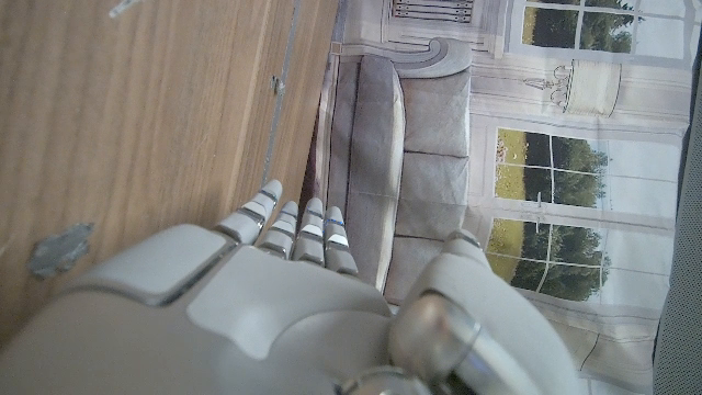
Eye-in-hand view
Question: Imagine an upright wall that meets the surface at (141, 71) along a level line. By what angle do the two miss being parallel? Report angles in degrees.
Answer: 90 degrees

